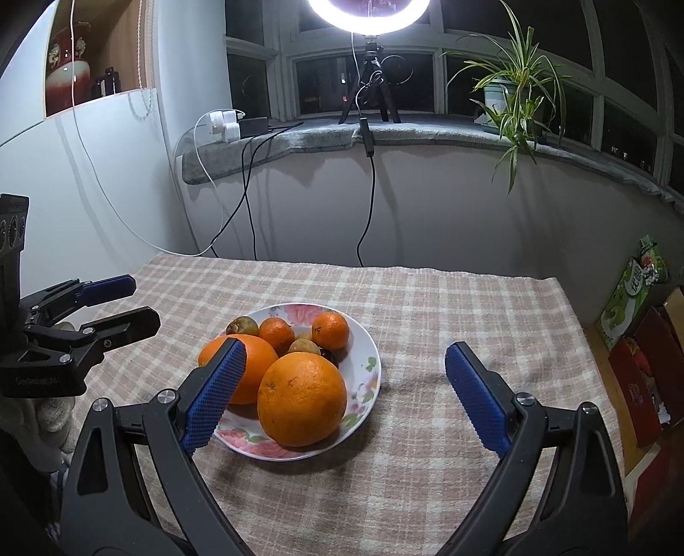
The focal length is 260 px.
> Determine whether the surface at (203, 344) is located at a distance greater than 55 centimeters from the camera.
no
> Determine whether the surface at (564, 326) is located at a distance greater than 40 centimeters from the camera.
no
> Determine whether the surface at (381, 409) is located at a distance greater than 16 centimeters from the camera.
yes
> Determine whether the surface at (193, 247) is located at a distance greater than 40 centimeters from the camera.
yes
> Determine whether the surface at (563, 302) is located at a distance greater than 57 centimeters from the camera.
no
